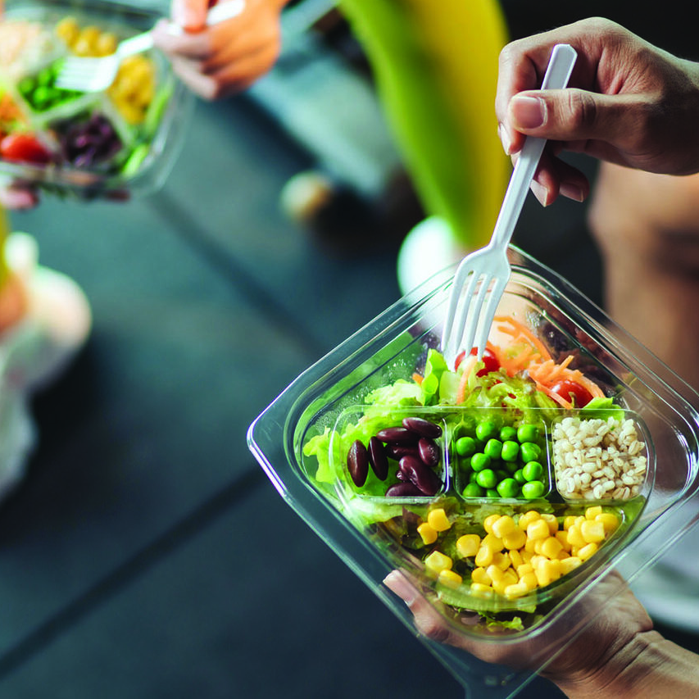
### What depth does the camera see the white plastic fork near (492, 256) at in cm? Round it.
49 cm

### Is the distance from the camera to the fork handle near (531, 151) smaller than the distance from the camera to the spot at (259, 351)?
yes

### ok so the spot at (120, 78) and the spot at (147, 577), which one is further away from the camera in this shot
the spot at (147, 577)

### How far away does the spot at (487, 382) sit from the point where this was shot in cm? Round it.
49 cm

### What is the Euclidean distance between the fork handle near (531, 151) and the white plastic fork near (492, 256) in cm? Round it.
5 cm

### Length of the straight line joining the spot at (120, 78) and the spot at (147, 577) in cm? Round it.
42 cm

